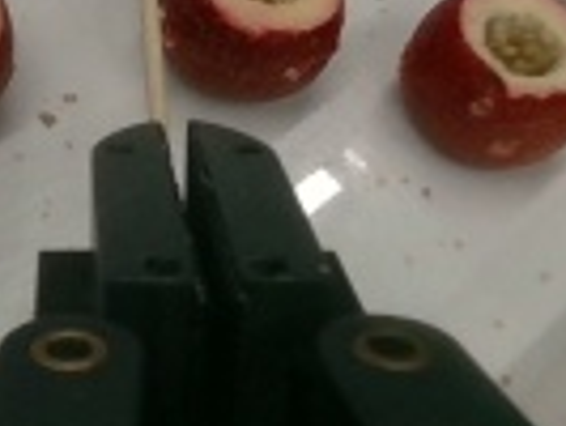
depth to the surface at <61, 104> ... 15 cm.
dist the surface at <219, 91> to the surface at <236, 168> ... 7 cm.
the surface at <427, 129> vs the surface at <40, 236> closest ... The surface at <40, 236>.
